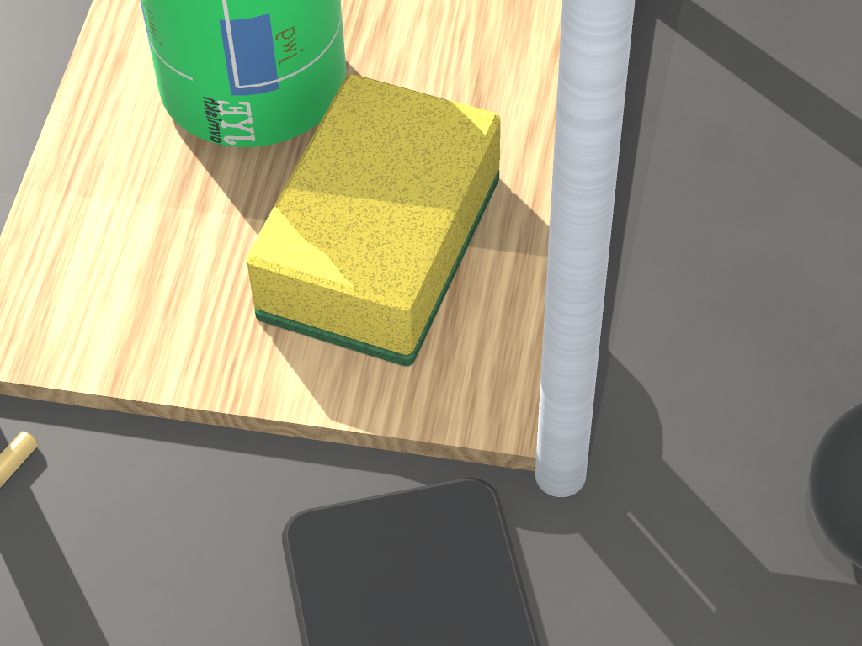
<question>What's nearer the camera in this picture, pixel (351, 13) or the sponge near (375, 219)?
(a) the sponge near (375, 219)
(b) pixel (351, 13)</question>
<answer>(a) the sponge near (375, 219)</answer>
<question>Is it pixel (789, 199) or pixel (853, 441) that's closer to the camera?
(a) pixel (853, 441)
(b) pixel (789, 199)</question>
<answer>(a) pixel (853, 441)</answer>
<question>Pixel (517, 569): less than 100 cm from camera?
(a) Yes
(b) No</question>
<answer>(a) Yes</answer>
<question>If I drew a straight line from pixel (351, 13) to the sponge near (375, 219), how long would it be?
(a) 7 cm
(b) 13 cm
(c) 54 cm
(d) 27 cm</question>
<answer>(b) 13 cm</answer>
